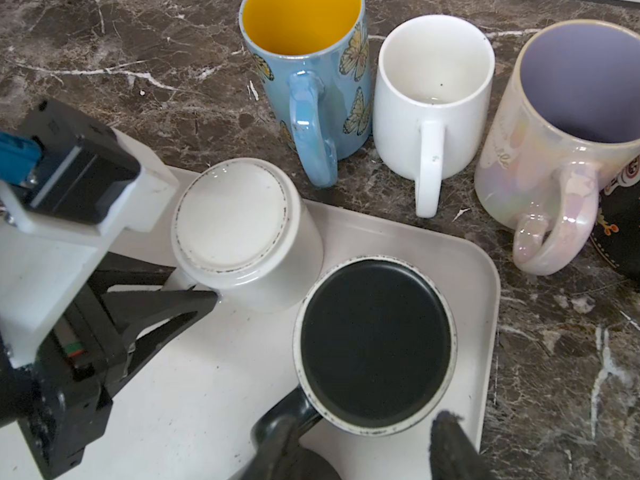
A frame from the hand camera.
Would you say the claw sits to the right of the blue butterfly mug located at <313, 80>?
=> Yes
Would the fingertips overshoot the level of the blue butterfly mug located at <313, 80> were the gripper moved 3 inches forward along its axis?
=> No
